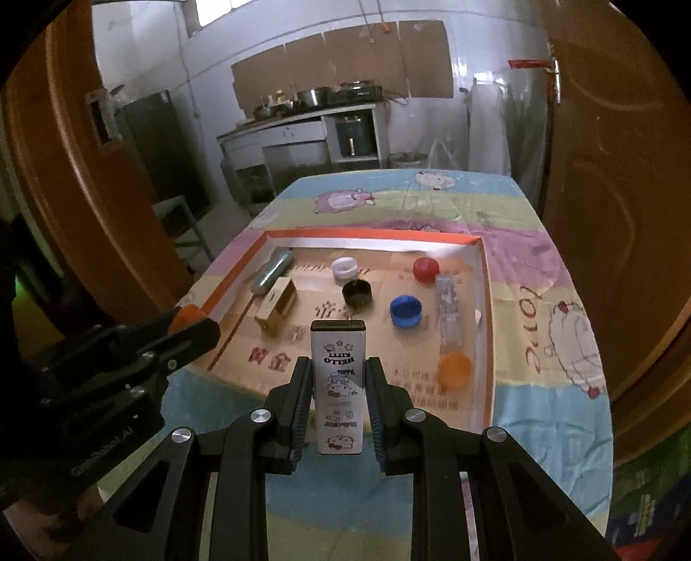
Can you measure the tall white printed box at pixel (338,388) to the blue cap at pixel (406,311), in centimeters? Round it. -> 14 cm
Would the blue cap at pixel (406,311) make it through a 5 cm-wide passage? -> yep
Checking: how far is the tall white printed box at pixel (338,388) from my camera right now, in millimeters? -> 118 mm
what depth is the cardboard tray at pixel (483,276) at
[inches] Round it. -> 10 in
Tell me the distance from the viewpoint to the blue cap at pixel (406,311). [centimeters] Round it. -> 24 cm
